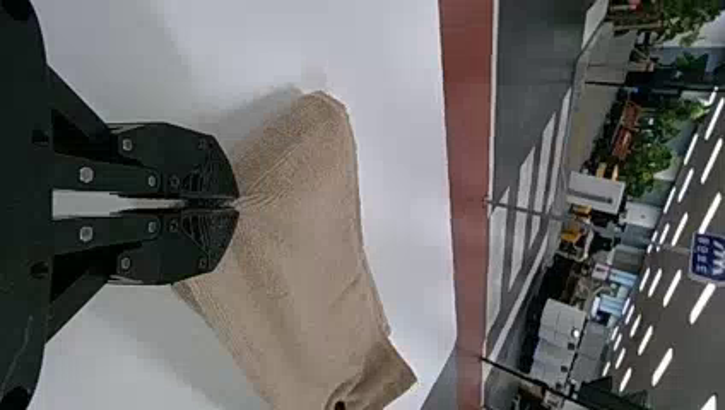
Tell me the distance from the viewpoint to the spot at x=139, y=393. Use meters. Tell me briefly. I'd say 0.24 metres.
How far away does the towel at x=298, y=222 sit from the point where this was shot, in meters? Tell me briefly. About 0.28 metres from the camera.
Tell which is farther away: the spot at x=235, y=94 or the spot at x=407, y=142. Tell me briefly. It's the spot at x=407, y=142.
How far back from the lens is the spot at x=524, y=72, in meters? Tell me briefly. 3.49 metres from the camera.
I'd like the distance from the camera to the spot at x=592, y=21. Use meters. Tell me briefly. Estimated at 5.68 metres.
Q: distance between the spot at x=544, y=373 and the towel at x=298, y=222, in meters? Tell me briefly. approx 9.28 metres
